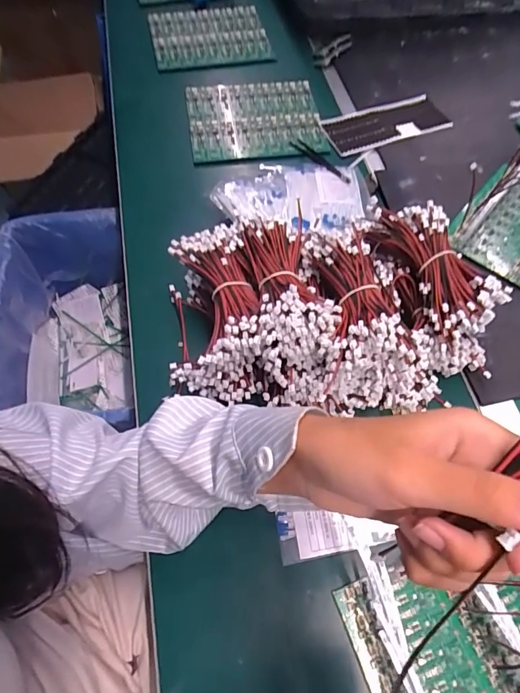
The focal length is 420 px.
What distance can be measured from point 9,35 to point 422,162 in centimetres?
136.3

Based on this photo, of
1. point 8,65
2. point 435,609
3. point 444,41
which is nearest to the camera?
point 435,609

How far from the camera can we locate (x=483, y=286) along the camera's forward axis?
389 millimetres

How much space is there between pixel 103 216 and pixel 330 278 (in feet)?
1.739

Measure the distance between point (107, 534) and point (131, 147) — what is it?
0.580m

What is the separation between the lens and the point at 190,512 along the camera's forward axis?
1.078ft

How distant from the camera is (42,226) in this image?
79.7 cm

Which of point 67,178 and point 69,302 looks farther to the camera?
point 67,178

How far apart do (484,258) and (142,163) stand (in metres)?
0.507

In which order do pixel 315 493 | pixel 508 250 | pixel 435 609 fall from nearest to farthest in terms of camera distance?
pixel 315 493 → pixel 435 609 → pixel 508 250

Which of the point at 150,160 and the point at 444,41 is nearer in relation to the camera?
the point at 150,160

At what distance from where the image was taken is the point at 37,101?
1593mm

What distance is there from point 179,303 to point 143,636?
1.200ft

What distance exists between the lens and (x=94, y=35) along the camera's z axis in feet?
4.594

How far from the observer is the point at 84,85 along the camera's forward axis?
4.850 ft

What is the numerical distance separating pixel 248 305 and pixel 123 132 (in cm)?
45.4

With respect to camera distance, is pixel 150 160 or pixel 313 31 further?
pixel 313 31

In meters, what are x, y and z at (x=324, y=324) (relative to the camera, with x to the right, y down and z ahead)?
(0.058, -0.016, 0.366)

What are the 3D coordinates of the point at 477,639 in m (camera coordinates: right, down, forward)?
(0.179, 0.243, 0.306)

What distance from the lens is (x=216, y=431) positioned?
0.270 m

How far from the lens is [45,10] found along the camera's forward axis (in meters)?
1.361

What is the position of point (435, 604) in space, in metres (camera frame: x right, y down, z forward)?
(0.151, 0.224, 0.326)

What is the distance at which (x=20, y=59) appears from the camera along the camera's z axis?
1427 mm
